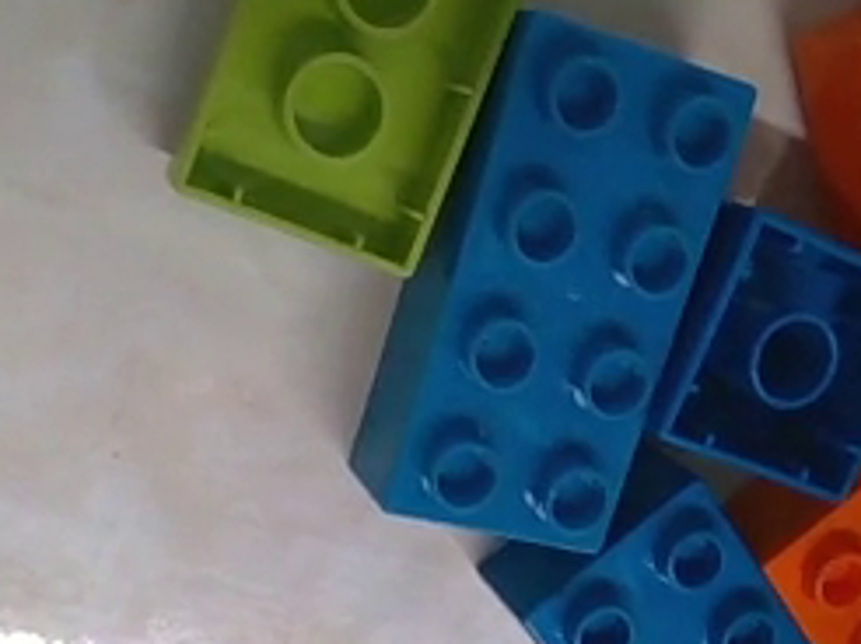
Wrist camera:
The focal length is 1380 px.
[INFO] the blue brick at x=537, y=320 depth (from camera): 0.172m.
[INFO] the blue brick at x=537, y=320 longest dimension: 0.062m.
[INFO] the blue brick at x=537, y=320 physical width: 0.033m.
